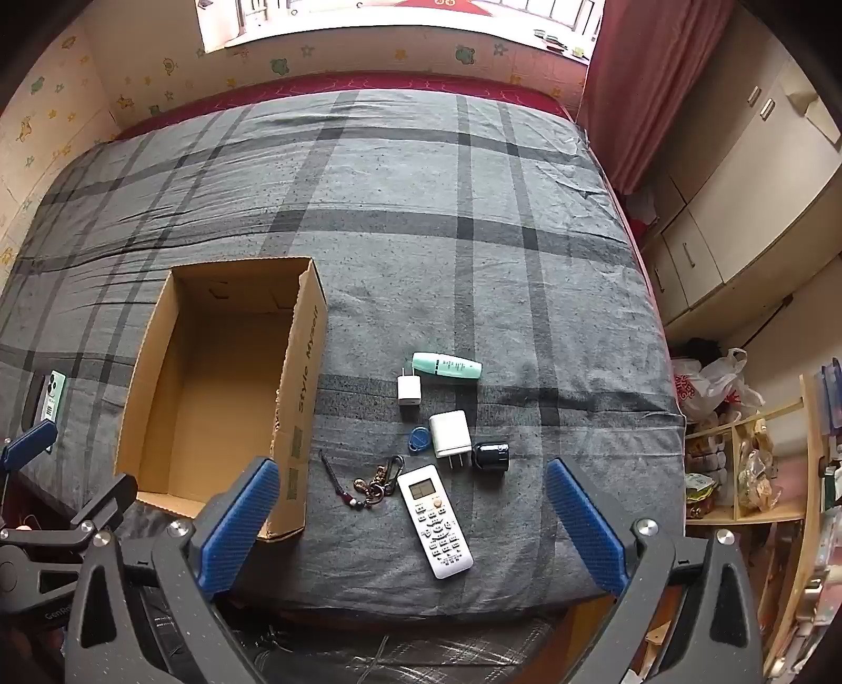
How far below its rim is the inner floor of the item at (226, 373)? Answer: approx. 11.0 centimetres
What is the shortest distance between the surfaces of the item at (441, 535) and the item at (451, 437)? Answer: approx. 1.3 centimetres
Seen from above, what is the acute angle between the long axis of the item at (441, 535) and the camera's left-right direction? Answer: approx. 69 deg
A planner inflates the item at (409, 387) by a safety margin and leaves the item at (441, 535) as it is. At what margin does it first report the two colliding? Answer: approx. 7.7 centimetres
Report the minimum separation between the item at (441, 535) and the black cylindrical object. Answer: approx. 4.3 centimetres
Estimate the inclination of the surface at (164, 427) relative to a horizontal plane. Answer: approx. 88 deg
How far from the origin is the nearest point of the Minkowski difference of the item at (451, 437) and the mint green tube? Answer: approx. 4.7 centimetres
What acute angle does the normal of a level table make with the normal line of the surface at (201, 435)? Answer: approx. 1 deg
